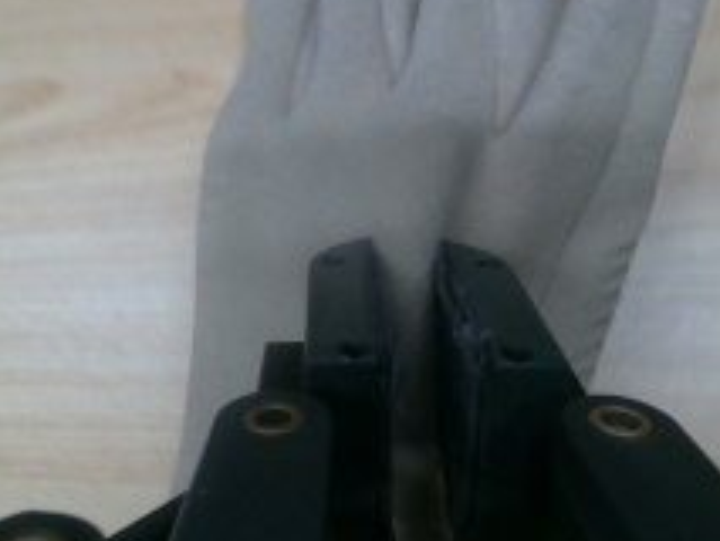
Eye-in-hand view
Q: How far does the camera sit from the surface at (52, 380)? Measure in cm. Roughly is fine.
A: 15 centimetres
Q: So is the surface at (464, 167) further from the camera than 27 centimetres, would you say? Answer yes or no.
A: No
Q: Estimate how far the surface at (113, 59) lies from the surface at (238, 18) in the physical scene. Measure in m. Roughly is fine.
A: 0.03 metres
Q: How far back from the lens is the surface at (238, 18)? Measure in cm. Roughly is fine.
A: 18 centimetres
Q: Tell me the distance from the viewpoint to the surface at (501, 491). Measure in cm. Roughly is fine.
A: 8 centimetres
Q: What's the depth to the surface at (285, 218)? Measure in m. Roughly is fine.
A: 0.14 metres
